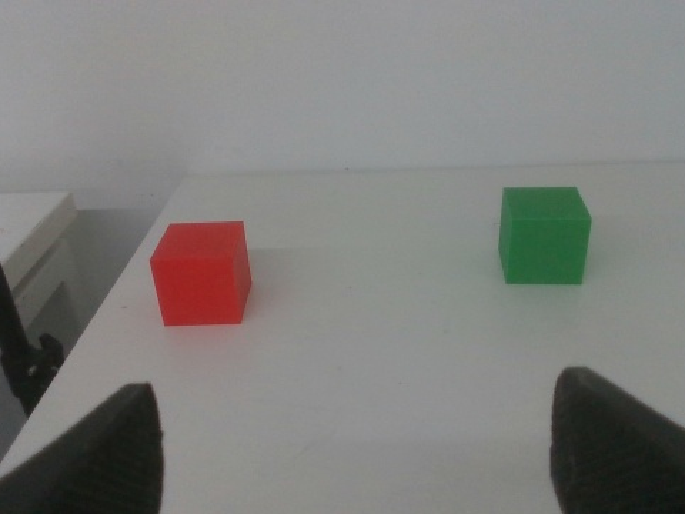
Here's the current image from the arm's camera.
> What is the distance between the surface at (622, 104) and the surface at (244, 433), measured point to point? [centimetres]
46.8
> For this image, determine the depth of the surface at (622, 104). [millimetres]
604
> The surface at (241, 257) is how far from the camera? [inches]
17.5
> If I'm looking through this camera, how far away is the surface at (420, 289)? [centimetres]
46.3
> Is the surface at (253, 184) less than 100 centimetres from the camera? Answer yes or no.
yes
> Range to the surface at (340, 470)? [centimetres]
32.1
